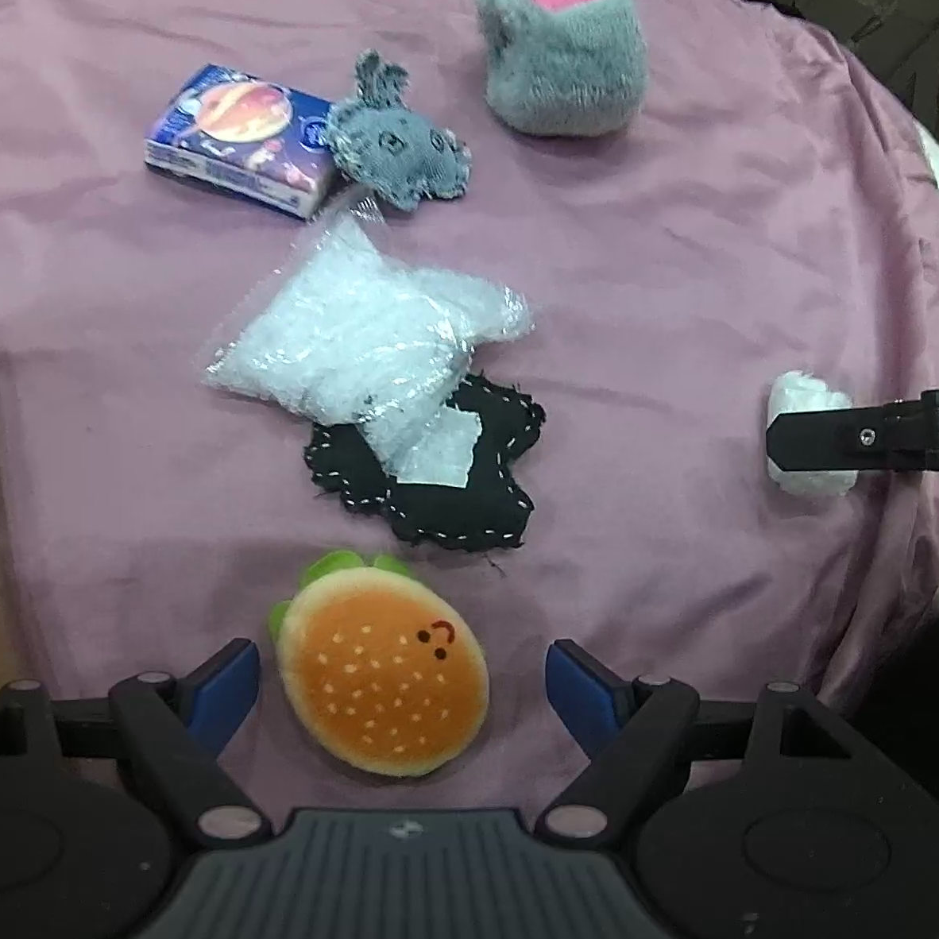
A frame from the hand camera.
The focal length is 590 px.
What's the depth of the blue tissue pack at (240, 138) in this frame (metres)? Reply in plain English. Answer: Roughly 0.178 metres.
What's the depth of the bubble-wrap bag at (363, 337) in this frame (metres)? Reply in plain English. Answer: Roughly 0.159 metres.
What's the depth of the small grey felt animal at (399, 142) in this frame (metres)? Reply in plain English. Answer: Roughly 0.183 metres.
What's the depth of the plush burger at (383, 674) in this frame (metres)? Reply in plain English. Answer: Roughly 0.136 metres.
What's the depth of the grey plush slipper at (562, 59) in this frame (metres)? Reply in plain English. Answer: Roughly 0.169 metres.
